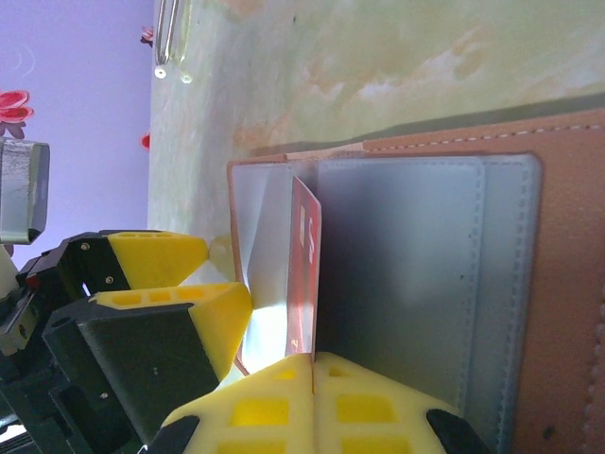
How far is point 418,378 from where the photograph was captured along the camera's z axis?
86 millimetres

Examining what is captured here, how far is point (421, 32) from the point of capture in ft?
0.289

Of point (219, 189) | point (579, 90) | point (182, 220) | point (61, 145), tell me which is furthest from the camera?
point (61, 145)

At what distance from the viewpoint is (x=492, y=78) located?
0.072 m

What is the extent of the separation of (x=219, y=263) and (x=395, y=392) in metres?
0.176

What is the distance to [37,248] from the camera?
56.9 centimetres

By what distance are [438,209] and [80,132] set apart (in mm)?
654

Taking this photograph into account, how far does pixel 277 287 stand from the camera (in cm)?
14.9

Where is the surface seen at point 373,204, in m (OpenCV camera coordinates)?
(0.018, -0.006, 0.097)

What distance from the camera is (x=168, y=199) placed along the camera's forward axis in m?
0.403

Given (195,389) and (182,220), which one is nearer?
(195,389)

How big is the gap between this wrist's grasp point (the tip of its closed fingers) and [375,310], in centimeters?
2.3

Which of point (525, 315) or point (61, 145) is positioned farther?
point (61, 145)

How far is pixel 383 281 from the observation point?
0.095 m

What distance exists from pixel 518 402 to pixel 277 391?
4.4cm

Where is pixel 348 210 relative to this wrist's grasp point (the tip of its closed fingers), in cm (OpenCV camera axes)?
(1.1, -4.1, 1.4)

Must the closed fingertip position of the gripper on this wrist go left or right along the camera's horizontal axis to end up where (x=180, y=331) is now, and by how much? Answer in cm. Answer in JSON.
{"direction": "left", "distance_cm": 4.8}

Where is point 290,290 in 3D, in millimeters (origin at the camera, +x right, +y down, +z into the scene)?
(-5, 23, 136)

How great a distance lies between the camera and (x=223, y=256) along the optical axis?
22.5cm

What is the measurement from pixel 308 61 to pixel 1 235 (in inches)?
5.46

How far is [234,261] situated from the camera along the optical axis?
200 mm

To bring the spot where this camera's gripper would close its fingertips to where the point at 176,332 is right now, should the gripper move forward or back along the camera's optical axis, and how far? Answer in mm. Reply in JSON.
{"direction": "forward", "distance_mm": 42}

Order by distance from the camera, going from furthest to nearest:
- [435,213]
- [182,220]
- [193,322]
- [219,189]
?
[182,220], [219,189], [193,322], [435,213]

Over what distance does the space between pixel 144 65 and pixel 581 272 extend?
2.306 ft

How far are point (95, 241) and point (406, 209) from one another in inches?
8.22

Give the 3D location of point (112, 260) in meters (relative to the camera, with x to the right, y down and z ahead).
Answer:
(-0.122, 0.021, 0.232)

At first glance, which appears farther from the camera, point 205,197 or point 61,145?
point 61,145
